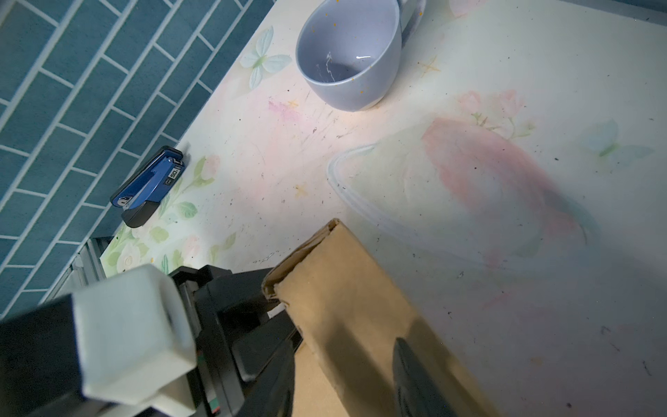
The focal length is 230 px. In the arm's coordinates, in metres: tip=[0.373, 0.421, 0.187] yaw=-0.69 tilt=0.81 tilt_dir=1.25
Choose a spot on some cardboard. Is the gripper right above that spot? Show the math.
Cardboard: at (350, 313)
Going straight down, the gripper lands at: (396, 311)
Gap right in the image ≈ 0.002 m
Gap up in the image ≈ 0.012 m
Image right, in the arm's axes = (cos(yaw), sin(yaw)) = (cos(-0.69), sin(-0.69)) = (0.771, -0.637)
Image up, in the arm's axes = (-sin(yaw), cos(yaw)) = (0.637, 0.771)
Move = gap right × image right + gap up × image up = 0.002 × (0.771, -0.637) + 0.012 × (0.637, 0.771) = (0.009, 0.008) m
Target = tip + move = (0.373, 0.421) + (0.009, 0.008) = (0.382, 0.429) m
Length of the move = √(0.009² + 0.008²) = 0.012 m
Lined up (within 0.02 m)? 0.012 < 0.02, so yes
